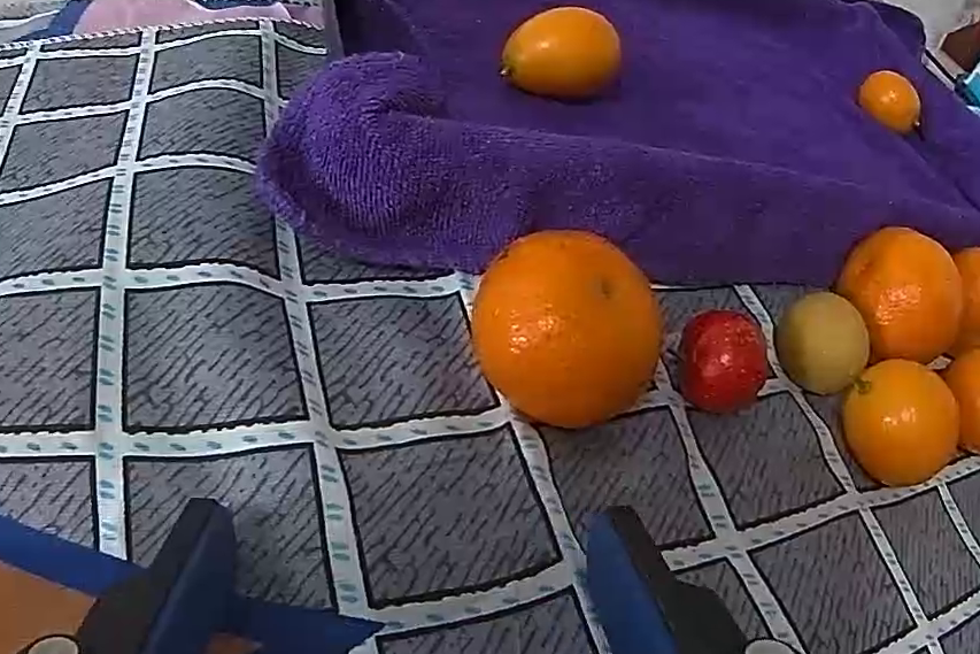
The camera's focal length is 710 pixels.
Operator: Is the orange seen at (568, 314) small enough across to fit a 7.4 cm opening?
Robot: Yep
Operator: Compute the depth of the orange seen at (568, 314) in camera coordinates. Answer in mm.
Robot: 131 mm, roughly.
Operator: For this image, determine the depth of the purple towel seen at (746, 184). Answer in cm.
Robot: About 16.4 cm.
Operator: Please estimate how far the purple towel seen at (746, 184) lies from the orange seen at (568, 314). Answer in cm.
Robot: Around 7.4 cm.
